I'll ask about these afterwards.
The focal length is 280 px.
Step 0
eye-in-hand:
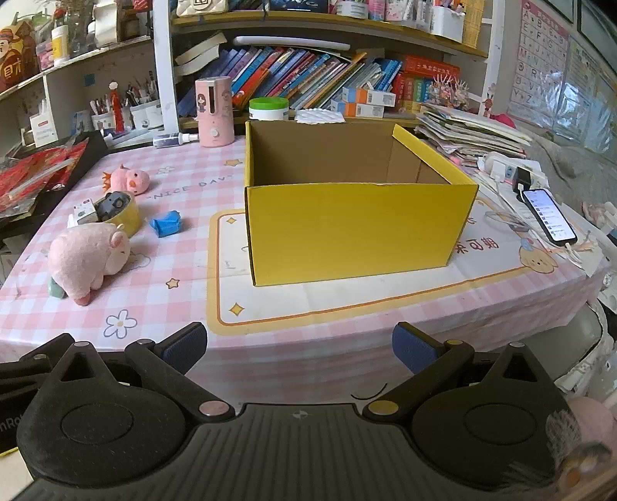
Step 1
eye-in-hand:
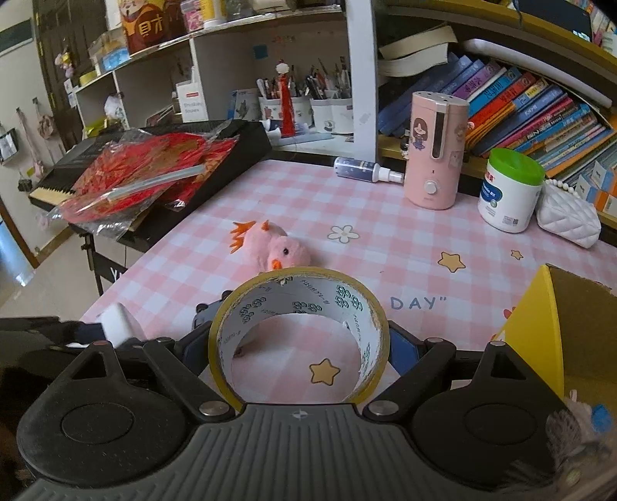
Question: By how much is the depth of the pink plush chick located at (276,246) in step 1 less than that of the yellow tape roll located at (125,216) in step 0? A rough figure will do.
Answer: 2 inches

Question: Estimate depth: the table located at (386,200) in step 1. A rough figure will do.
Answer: 16 inches

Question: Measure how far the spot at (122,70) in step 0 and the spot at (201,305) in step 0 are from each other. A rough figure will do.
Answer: 38 inches

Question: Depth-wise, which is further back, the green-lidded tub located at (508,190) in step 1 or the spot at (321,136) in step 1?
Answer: the spot at (321,136) in step 1

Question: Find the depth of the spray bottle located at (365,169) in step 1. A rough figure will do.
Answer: 18 inches

